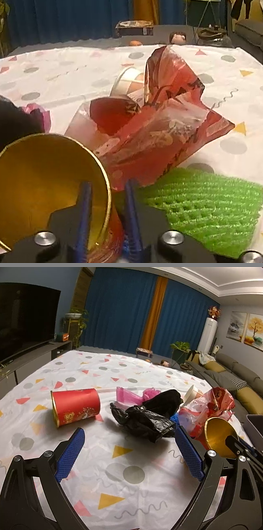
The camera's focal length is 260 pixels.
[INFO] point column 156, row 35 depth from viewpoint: 160.5 cm
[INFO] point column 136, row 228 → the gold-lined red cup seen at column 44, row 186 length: 8.6 cm
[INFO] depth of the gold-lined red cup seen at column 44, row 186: 15.3 cm
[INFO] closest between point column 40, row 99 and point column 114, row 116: point column 114, row 116
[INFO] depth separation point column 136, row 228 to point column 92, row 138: 9.5 cm
